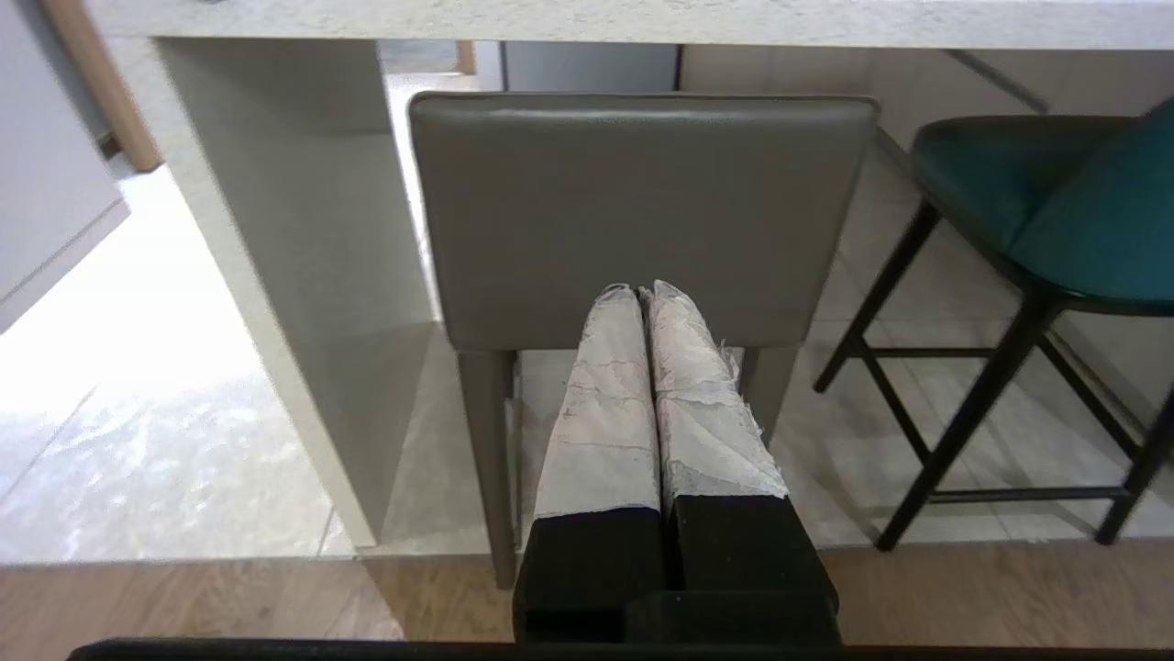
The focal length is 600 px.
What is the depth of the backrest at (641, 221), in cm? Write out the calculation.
True size ≈ 37.2 cm
Edge pixels: (427, 221), (841, 221)
Apparent size = 841 − 427 = 414 px
Depth = focal length × true size / apparent size = 600 × 37.2 / 414 = 53.9 cm
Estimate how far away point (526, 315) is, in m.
0.606
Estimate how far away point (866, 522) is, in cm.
109.8
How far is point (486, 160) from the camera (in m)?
0.488
